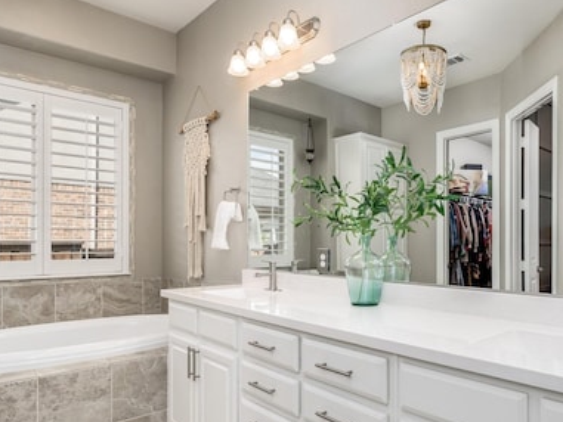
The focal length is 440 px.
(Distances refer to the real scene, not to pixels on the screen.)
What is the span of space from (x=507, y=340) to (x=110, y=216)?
3.27m

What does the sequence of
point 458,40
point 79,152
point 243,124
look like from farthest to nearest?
point 79,152, point 243,124, point 458,40

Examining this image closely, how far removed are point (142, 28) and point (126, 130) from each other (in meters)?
0.80

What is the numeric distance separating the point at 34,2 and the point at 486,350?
3.53 metres

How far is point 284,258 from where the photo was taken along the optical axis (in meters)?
2.59

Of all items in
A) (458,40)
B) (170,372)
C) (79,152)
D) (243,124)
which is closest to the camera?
(458,40)

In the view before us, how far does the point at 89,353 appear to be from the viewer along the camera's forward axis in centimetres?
253

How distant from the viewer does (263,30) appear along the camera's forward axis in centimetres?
283

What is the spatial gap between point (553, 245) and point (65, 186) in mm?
3340

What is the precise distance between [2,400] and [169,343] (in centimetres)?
76

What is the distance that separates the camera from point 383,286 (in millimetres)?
1866

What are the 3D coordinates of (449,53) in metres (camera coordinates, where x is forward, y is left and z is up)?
(1.74, -0.69, 0.64)

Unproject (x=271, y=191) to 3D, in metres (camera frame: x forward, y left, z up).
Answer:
(2.70, 0.05, 0.12)

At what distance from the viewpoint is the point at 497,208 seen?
1.53 meters

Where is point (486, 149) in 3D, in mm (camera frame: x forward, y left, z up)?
(1580, -784, 235)

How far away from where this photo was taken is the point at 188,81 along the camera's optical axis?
145 inches

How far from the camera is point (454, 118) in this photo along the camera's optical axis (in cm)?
170

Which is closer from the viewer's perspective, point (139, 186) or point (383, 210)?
point (383, 210)

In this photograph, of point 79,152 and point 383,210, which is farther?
point 79,152

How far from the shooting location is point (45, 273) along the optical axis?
3448mm

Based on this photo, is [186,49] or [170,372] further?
[186,49]

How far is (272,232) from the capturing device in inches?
106

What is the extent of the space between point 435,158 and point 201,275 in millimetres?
2137
